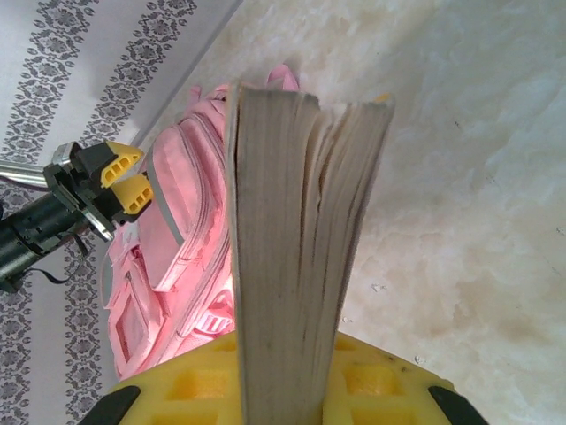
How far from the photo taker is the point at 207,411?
0.190 feet

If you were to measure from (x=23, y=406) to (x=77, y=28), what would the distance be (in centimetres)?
71.1

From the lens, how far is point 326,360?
0.06 meters

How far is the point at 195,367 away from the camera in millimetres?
71

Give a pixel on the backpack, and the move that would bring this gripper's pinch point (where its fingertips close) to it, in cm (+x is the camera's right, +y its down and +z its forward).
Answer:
[168, 257], offset (-13.3, 1.2, 30.7)

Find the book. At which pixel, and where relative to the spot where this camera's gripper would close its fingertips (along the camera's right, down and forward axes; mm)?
(283,239), offset (-1, -32, -37)

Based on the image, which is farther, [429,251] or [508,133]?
[429,251]

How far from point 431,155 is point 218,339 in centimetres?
28.5

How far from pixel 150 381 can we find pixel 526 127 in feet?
0.99

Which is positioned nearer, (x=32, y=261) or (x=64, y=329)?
(x=32, y=261)

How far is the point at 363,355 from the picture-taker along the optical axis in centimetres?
7.5

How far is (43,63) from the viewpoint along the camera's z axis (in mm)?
615

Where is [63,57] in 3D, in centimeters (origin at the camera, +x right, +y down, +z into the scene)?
(-39.4, -28.3, 61.6)

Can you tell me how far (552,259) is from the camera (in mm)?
243

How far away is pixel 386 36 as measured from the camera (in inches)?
14.01

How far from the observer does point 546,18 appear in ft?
0.84

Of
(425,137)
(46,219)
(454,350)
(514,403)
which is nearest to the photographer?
(514,403)

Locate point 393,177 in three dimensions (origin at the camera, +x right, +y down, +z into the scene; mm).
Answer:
(107, -38, 337)

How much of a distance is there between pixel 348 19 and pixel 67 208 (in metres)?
0.37
